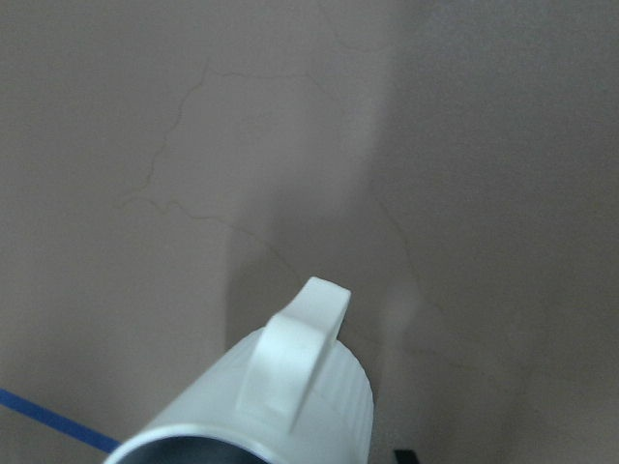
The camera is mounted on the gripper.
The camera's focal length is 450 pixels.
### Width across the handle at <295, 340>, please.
0.8 in

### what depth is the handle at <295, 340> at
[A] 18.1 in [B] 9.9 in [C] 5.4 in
C

